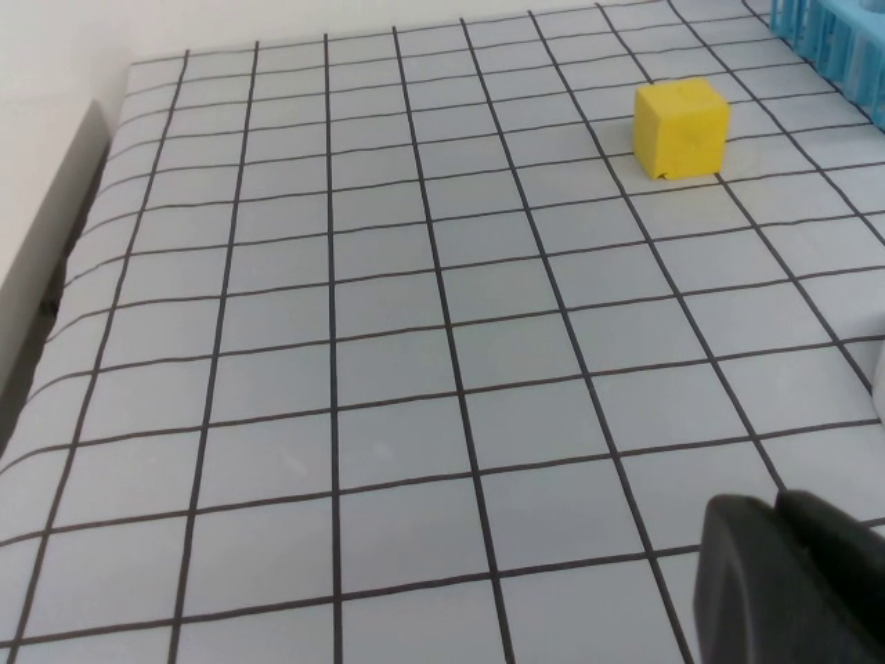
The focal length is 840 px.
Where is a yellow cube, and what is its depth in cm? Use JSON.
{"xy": [681, 127], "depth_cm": 43.0}
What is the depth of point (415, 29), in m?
0.648
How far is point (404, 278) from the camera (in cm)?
39.8
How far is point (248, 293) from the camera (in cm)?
39.6
